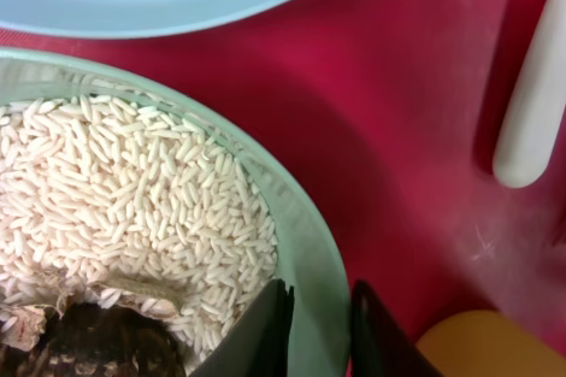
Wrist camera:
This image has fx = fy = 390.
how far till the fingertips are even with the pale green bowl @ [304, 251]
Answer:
0.8 centimeters
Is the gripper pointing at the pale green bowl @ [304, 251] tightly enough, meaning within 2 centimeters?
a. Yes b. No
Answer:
a
